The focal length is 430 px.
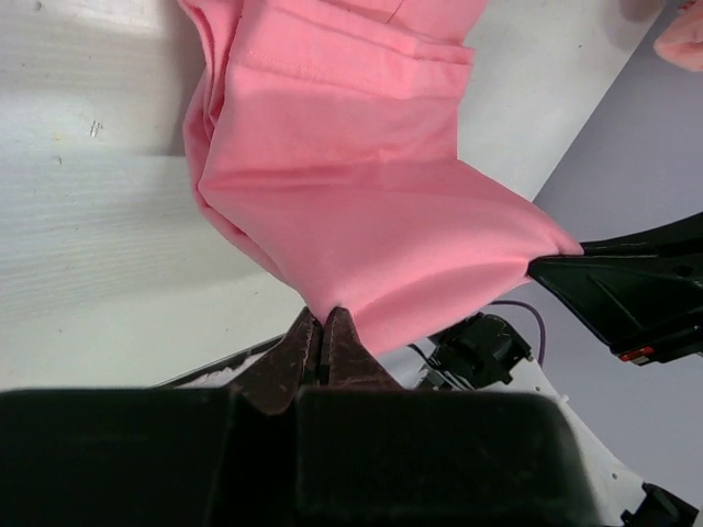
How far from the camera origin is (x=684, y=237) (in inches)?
9.80

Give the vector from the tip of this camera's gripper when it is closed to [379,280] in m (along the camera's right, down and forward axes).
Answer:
(0.020, -0.012, 0.020)

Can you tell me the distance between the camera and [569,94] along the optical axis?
507mm

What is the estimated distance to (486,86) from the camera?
0.363 meters

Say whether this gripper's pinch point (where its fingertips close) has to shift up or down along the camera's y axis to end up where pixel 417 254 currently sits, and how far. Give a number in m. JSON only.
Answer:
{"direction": "up", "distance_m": 0.023}

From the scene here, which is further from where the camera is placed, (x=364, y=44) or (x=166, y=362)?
(x=166, y=362)

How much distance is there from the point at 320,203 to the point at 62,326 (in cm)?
15.2

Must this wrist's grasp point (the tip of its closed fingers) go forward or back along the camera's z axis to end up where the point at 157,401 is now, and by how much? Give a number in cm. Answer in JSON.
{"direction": "back", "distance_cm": 11.5}

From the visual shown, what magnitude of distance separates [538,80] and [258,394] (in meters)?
0.458

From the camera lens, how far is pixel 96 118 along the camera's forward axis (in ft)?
0.565

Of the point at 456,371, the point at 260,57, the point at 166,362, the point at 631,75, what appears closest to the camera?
the point at 260,57

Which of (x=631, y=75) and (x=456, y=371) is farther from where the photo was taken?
(x=631, y=75)

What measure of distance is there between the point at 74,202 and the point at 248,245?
0.257 feet

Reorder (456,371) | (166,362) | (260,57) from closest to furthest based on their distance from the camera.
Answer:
(260,57), (166,362), (456,371)

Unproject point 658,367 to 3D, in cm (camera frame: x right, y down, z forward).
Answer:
(49.5, 15.6, 66.9)

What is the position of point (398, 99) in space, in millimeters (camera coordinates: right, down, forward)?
(32, -98, 250)

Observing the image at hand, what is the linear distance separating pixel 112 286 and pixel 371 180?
155mm

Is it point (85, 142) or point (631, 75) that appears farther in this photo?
point (631, 75)

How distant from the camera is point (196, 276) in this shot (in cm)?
27.3

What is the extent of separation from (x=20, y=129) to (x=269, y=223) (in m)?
0.097

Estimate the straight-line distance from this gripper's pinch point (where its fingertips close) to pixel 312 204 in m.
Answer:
0.077

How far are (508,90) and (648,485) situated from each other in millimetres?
466

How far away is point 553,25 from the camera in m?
0.373

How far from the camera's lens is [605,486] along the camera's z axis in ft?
1.570

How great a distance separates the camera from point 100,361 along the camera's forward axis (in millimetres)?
264

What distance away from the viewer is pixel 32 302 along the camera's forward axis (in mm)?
206

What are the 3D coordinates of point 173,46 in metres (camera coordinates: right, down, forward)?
(-0.069, -0.090, 0.174)
